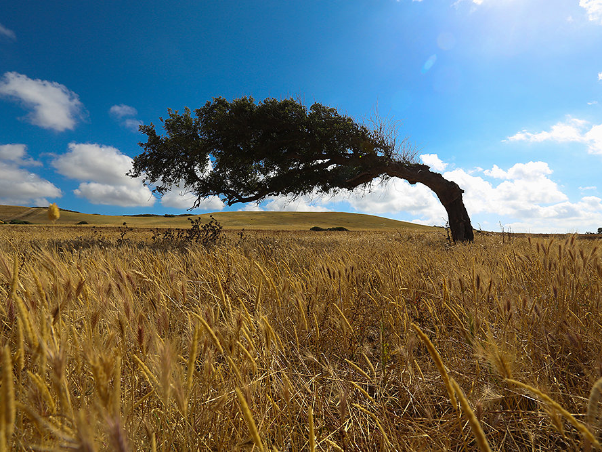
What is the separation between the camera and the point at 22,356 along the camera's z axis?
939mm

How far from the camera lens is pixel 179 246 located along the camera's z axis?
705cm

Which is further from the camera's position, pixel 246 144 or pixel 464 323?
pixel 246 144

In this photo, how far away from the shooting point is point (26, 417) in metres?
1.13

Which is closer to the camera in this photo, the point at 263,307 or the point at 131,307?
the point at 131,307

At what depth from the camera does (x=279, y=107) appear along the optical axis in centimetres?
1026

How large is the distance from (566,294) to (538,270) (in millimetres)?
665

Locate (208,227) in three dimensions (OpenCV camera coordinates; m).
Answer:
(-3.00, 0.04, 9.97)

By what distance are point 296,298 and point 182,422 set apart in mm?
794

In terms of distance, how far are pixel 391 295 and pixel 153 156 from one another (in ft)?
35.8

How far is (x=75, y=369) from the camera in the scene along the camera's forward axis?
51.8 inches

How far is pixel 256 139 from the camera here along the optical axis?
10742 millimetres

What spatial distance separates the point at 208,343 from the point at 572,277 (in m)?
2.66

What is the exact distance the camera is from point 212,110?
10.8m

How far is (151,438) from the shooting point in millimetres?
831

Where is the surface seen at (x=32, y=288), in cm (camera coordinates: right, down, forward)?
(-165, 38, 192)

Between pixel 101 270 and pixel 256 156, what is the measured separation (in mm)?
8552

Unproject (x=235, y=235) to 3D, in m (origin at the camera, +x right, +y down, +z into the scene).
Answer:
(-3.26, 0.47, 15.19)

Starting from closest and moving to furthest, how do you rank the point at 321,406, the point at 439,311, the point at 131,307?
the point at 321,406 < the point at 131,307 < the point at 439,311

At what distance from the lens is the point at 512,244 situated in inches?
240

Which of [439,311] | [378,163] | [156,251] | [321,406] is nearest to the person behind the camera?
[321,406]

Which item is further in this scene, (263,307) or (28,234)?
(28,234)

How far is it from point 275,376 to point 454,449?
749 mm
